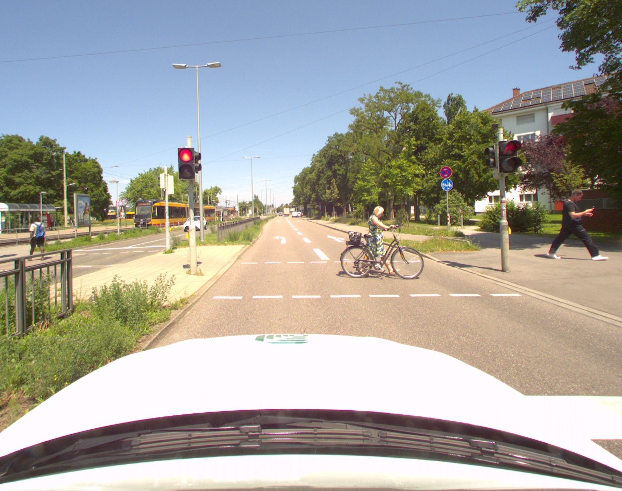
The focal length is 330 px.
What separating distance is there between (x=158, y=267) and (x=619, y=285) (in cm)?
981

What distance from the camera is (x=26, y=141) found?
49180mm

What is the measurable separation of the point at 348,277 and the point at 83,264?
30.1 feet

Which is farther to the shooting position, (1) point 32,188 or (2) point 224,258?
(1) point 32,188

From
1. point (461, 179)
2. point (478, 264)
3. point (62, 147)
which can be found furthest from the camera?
point (62, 147)

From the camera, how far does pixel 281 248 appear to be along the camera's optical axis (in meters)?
13.9

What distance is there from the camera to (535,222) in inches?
767

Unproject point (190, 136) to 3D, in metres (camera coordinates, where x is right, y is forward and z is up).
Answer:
(-2.94, 7.40, 2.60)

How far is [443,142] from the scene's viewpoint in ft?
104

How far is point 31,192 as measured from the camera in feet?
149

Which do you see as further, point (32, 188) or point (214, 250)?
point (32, 188)

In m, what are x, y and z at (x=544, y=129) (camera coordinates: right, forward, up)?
(30.16, 44.74, 15.16)

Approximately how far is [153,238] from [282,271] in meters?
18.7

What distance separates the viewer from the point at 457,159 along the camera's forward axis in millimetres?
30140

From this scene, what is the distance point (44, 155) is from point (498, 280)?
6295 cm

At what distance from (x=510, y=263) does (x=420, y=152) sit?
30.5 meters

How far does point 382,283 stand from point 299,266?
2.82 m

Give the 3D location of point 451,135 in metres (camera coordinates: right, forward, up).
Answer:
(12.92, 31.19, 10.23)

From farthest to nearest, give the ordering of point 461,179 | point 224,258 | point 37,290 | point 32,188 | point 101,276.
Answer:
1. point 32,188
2. point 461,179
3. point 224,258
4. point 101,276
5. point 37,290

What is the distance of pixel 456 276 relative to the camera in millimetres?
7927

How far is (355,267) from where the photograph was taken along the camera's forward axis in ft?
26.0

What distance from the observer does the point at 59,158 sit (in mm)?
49573

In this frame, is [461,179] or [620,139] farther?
[461,179]
